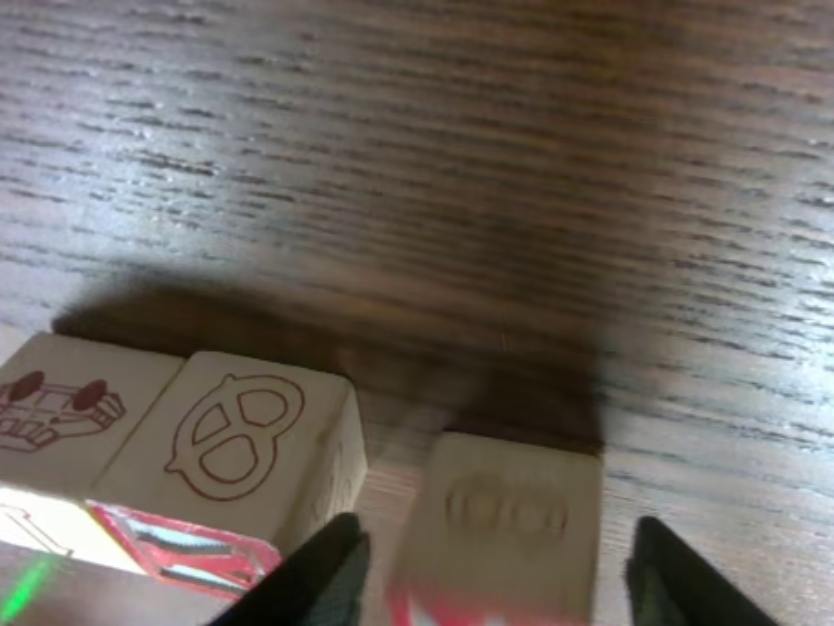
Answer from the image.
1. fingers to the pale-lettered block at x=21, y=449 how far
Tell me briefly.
The gap from the gripper tips to the pale-lettered block at x=21, y=449 is around 74 mm.
